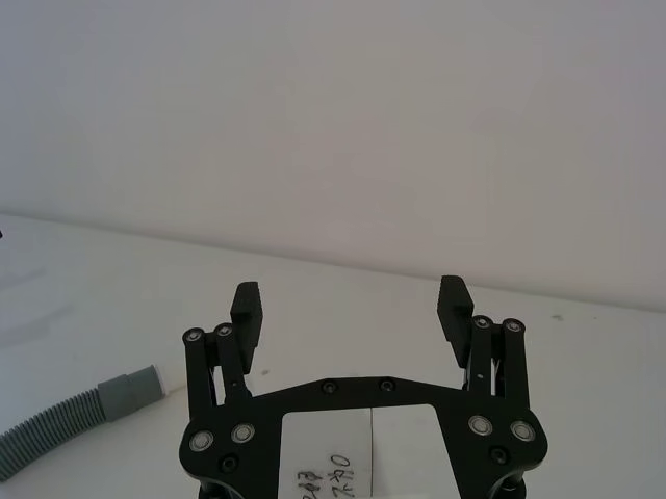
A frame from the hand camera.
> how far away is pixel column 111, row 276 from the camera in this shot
41.9 cm
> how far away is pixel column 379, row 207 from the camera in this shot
43.0 cm
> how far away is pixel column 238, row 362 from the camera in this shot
13.7 cm
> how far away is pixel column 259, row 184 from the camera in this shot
44.4 cm
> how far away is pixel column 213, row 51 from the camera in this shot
37.5 cm
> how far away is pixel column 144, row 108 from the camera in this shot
41.8 cm
